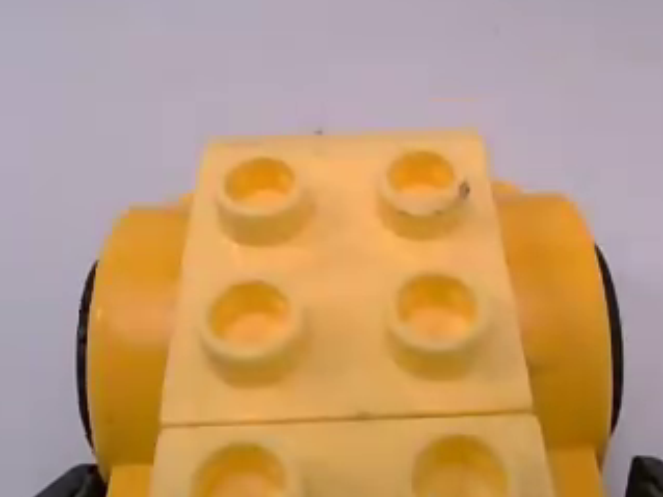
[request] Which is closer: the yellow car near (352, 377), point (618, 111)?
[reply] The yellow car near (352, 377).
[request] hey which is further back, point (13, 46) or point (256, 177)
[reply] Point (13, 46).
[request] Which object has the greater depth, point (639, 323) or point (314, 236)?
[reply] Point (639, 323).
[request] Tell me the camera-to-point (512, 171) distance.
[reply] ~13.8cm.
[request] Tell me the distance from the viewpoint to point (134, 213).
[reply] ~9.6cm.
